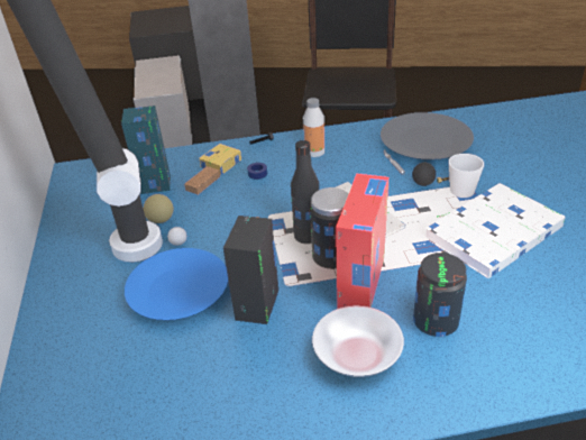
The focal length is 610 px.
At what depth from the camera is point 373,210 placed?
1.065m

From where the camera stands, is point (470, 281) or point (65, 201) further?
point (65, 201)

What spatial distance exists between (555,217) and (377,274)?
0.425m

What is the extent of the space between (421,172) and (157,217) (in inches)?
24.17

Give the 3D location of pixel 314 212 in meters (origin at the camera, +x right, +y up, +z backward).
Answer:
(0.042, 0.014, -1.178)

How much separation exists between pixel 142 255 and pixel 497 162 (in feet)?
2.926

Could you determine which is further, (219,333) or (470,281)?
(470,281)

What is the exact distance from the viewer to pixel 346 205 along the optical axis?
1.079m

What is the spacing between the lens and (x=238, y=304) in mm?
1119

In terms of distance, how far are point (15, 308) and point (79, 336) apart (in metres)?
0.154

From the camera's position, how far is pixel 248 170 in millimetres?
1525

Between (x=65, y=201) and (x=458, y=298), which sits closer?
(x=458, y=298)

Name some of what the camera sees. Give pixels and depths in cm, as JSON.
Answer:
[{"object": "box", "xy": [362, 241], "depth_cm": 103.9}, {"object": "plate", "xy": [175, 283], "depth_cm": 123.5}, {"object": "bowl", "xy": [357, 341], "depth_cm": 108.7}, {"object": "book", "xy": [494, 229], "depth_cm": 127.7}]

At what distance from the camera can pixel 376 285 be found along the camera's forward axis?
1195 mm

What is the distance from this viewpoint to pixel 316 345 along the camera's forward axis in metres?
1.044

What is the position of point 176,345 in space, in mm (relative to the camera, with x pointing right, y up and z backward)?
(-212, -228, -1111)

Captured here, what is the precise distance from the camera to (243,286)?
108.7cm

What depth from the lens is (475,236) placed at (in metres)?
1.263
